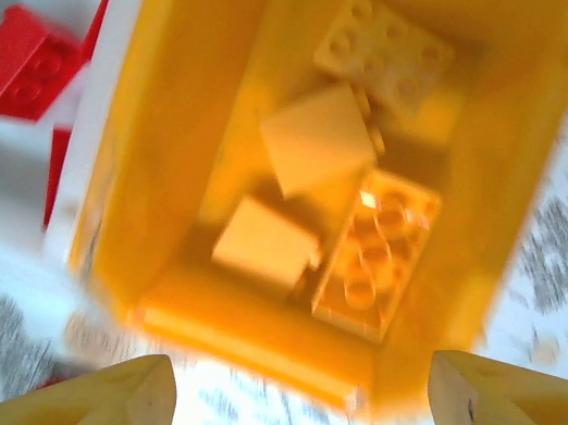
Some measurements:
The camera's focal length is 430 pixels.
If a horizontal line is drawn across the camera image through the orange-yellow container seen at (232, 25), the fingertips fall below it.
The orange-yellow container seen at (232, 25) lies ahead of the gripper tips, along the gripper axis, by 10.9 centimeters.
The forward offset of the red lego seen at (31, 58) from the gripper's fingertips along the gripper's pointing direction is 11.9 centimeters.
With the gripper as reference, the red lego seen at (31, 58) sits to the left.
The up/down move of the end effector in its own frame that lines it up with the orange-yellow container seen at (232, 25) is 6.7 centimeters up.
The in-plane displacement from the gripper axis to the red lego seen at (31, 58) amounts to 11.2 centimeters left and 5.5 centimeters up.
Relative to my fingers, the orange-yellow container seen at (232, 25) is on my left.
